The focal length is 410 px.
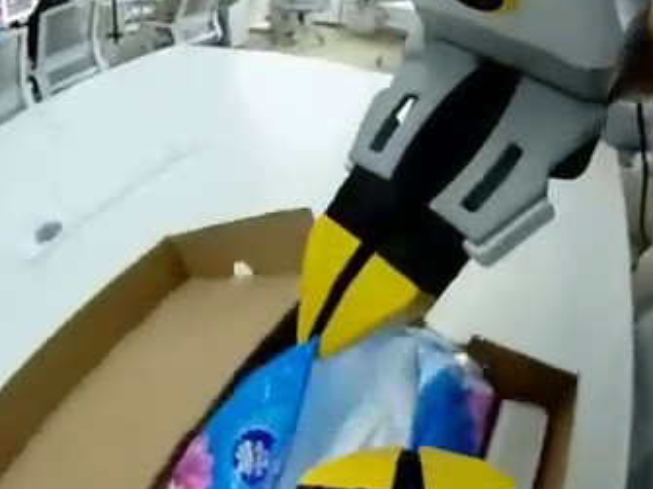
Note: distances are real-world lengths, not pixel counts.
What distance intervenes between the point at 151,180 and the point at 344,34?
169.44 inches

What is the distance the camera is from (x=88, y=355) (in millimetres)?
260

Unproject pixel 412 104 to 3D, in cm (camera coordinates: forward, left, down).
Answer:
(15.1, -3.2, -5.4)

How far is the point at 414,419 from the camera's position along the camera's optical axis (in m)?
0.119

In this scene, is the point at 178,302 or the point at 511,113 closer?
the point at 511,113

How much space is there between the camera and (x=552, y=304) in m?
0.334

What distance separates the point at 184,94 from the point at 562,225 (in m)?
0.681

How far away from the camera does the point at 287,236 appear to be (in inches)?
9.85

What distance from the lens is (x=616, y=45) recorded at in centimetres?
8.0

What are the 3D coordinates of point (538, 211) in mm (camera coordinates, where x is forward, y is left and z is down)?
(114, -64, -11)

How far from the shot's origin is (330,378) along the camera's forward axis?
136mm

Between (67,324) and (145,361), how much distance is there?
76mm

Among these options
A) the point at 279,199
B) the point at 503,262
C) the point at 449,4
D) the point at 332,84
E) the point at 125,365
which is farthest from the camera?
the point at 332,84

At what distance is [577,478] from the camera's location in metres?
0.207

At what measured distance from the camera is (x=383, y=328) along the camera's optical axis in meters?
0.140

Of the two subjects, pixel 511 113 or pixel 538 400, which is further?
pixel 538 400

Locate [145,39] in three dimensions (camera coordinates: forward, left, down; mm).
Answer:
(2567, 1404, -1472)

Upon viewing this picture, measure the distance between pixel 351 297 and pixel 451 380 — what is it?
0.045 m

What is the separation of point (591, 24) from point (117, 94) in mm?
883

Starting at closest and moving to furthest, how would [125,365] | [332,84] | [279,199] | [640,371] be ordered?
[125,365], [640,371], [279,199], [332,84]

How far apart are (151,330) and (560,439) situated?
0.268m

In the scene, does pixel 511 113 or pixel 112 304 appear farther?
pixel 112 304

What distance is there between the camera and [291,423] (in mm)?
126
